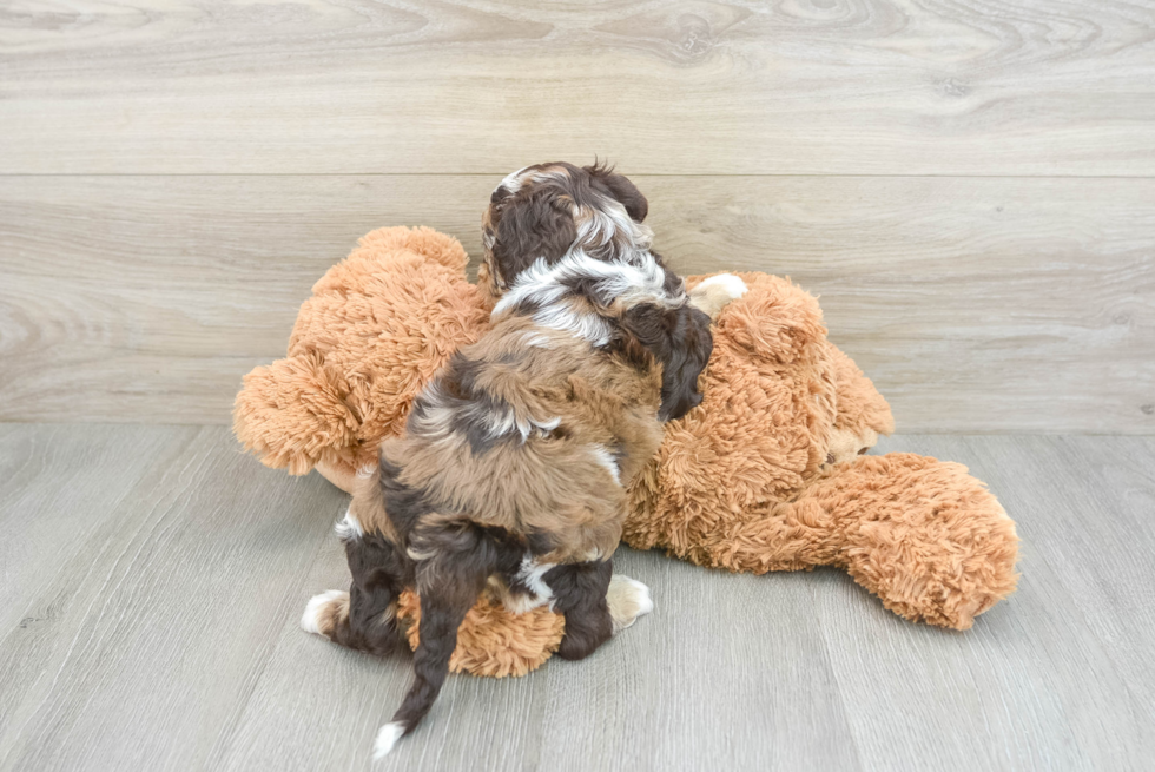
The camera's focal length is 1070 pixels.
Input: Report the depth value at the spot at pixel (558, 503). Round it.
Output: 22in
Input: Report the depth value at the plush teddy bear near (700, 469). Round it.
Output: 25in
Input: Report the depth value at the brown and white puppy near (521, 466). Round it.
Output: 21in
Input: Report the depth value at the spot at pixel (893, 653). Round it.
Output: 24in
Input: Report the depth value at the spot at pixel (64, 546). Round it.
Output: 27in
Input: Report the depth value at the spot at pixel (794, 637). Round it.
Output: 24in
